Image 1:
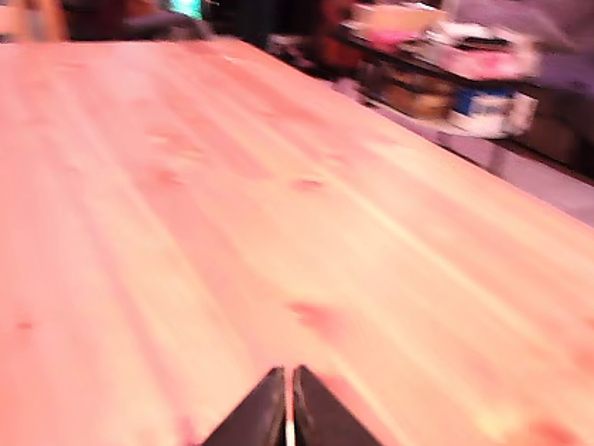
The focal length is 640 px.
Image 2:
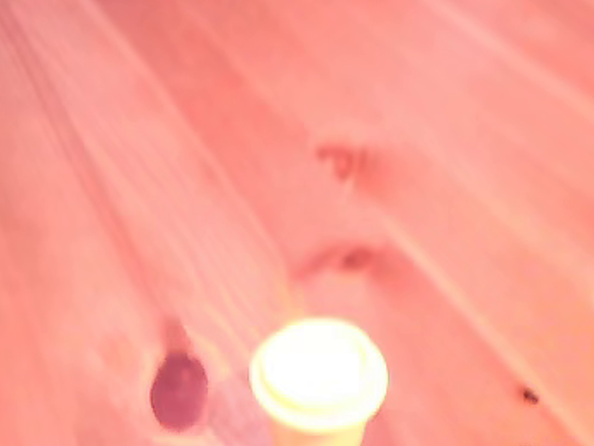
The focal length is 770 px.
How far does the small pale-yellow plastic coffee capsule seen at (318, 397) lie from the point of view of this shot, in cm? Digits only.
19.7

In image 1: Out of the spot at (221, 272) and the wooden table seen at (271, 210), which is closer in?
spot at (221, 272)

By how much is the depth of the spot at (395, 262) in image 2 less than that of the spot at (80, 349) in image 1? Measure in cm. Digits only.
5.9

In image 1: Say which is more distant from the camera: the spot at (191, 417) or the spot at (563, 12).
spot at (563, 12)

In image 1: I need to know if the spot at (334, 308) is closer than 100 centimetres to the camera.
yes

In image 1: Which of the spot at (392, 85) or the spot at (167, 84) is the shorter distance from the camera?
spot at (167, 84)

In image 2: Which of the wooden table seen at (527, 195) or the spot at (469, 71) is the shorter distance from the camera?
wooden table seen at (527, 195)

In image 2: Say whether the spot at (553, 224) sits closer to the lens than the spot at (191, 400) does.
no

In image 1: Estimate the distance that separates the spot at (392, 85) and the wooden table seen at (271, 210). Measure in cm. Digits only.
242.6

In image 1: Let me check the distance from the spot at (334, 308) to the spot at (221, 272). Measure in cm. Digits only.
8.7

